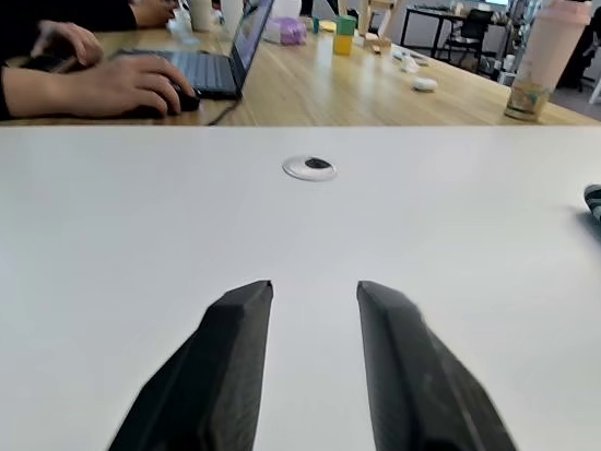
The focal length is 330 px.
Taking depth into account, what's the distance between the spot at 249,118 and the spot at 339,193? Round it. 0.23 metres
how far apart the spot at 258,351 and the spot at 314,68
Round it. 0.80 metres
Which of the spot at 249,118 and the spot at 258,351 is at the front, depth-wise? the spot at 258,351
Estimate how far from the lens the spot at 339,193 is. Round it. 0.31 metres
